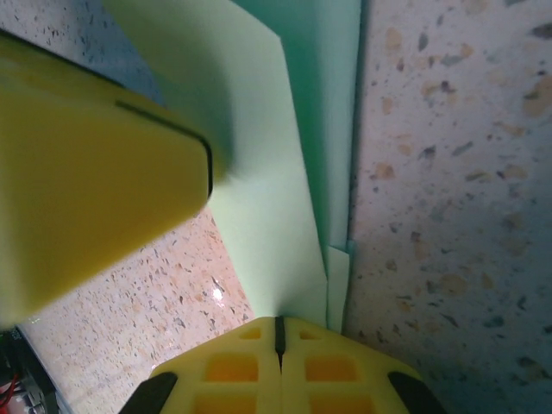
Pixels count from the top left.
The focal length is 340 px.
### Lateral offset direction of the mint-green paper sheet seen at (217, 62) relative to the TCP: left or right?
left

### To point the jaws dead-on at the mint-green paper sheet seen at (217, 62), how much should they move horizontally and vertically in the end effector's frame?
0.6 inches to the left; 2.7 inches up

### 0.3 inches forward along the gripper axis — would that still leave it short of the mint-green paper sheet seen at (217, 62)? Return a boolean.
true

